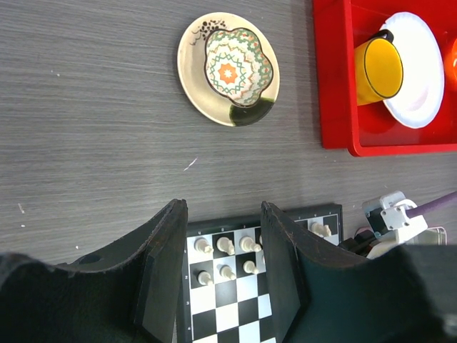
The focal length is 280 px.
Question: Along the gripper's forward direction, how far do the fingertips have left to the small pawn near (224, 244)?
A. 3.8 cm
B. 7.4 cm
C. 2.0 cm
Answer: B. 7.4 cm

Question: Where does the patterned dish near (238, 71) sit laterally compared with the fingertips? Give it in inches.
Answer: 0.7 in right

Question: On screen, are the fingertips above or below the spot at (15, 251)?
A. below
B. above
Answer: B. above

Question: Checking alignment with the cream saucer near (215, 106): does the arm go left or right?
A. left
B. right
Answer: A. left

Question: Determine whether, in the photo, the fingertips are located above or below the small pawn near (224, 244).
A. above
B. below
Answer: A. above

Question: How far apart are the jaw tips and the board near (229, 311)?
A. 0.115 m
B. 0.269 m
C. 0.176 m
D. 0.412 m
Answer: B. 0.269 m

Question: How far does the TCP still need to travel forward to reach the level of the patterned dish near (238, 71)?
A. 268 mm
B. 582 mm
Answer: A. 268 mm

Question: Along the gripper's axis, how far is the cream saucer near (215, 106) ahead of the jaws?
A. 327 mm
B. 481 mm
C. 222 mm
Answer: C. 222 mm

